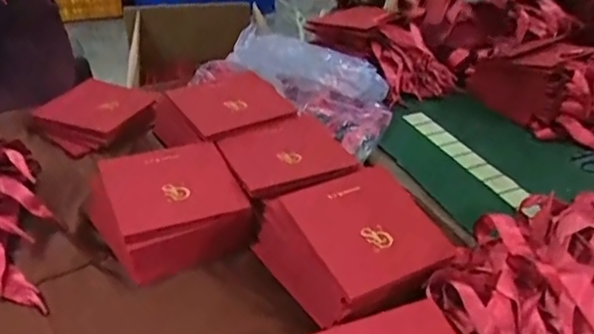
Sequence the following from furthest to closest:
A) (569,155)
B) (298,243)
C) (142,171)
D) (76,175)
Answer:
(569,155) → (76,175) → (142,171) → (298,243)

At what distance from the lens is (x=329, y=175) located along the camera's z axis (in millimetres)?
672

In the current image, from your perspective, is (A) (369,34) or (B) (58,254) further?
(A) (369,34)

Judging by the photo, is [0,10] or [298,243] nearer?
[298,243]

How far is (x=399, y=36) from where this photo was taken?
93.0 cm

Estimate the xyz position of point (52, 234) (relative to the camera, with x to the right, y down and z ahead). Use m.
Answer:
(-0.281, 0.078, 0.669)

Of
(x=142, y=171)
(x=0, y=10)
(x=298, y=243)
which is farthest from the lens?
(x=0, y=10)

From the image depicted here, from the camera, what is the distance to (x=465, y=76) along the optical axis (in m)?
0.97

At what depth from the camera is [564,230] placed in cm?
59.3

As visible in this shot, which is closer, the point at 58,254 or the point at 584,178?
the point at 58,254

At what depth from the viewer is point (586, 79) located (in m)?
0.86

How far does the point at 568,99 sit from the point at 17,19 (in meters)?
0.98

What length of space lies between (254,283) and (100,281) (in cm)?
16.1

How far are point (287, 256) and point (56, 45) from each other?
0.84 meters

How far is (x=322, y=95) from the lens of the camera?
85.4 cm

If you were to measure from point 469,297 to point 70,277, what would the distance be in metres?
0.41

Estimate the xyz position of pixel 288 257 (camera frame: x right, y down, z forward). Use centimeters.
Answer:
(-0.9, 9.5, 61.3)

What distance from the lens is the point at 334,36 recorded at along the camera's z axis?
0.95 m

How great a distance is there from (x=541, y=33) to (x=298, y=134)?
62.0cm

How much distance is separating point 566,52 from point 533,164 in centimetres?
18.1

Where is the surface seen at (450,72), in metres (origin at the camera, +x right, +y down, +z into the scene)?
(0.258, -0.159, 0.984)

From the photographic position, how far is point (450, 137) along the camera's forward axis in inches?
34.64

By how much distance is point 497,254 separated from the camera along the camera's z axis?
621 millimetres
